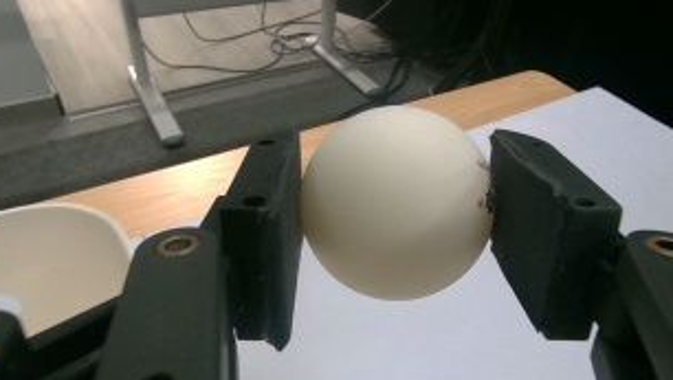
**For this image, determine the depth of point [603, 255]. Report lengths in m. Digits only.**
0.080

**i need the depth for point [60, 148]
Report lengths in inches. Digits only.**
59.1

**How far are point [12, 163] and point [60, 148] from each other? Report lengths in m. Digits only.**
0.132

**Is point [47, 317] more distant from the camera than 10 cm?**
Yes.

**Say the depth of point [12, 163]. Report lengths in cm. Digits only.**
142.4

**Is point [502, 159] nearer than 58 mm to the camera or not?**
No.

